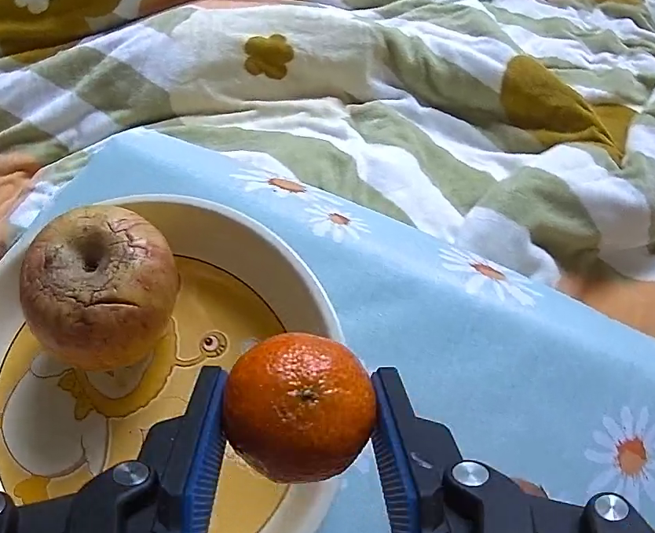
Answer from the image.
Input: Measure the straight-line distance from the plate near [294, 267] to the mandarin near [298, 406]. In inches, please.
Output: 4.3 inches
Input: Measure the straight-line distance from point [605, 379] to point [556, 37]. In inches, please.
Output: 25.6 inches
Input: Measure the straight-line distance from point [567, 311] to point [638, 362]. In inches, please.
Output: 1.9 inches
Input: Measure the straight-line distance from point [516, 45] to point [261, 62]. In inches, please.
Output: 12.8 inches
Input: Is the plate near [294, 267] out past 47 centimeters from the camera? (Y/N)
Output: N
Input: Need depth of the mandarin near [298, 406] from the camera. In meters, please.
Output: 0.094 meters
